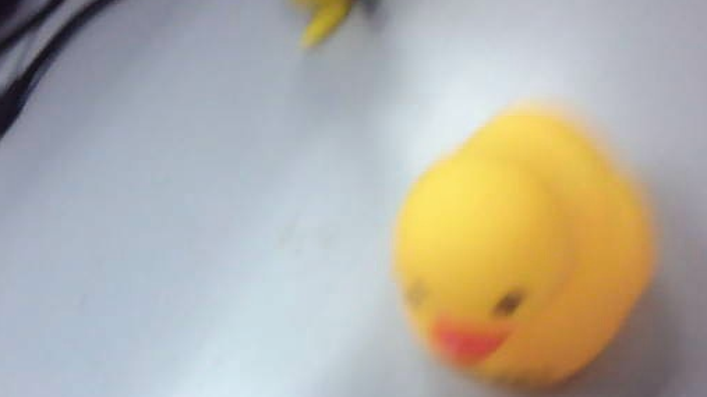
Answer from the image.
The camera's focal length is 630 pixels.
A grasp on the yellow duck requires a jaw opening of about 0.046 meters.
